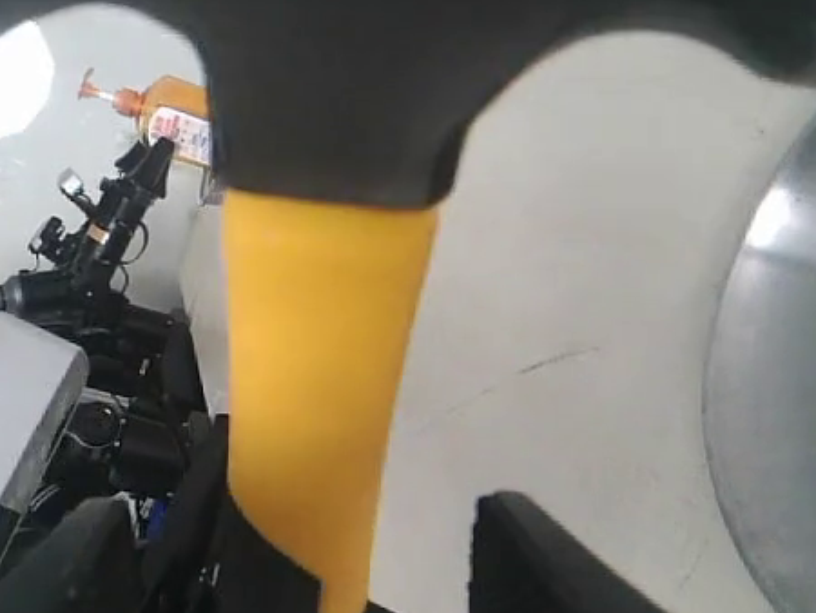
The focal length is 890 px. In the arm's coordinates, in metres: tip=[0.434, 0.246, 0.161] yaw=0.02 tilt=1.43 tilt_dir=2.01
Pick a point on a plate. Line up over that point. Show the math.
Plate: at (806, 421)
Going straight down, the gripper lands: right of the picture
Gap right in the picture ~ -0.047 m
Gap up in the picture ~ 0.106 m
Picture right, in the arm's axes = (cos(yaw), sin(yaw)) = (cos(0.02), sin(0.02)) = (1.000, 0.020)
Picture up, in the arm's axes = (-sin(yaw), cos(yaw)) = (-0.020, 1.000)
Move = gap right * picture right + gap up * picture up = -0.047 * (1.000, 0.020) + 0.106 * (-0.020, 1.000) = (-0.049, 0.105) m
New position = tip + move = (0.434, 0.246) + (-0.049, 0.105) = (0.385, 0.351) m
Distance to move = sqrt((-0.049)**2 + 0.105**2) = 0.116 m
Lined up before the move (within 0.02 m)? 0.116 >= 0.02, so no
